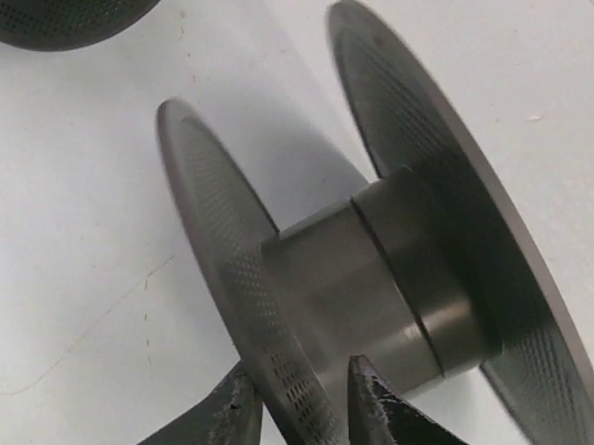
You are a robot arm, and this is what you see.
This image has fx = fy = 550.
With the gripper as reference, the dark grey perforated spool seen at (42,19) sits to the left.
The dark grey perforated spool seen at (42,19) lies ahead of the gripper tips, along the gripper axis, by 269 millimetres.
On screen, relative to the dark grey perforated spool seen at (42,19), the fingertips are lower.
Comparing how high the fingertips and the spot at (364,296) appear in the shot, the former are lower.
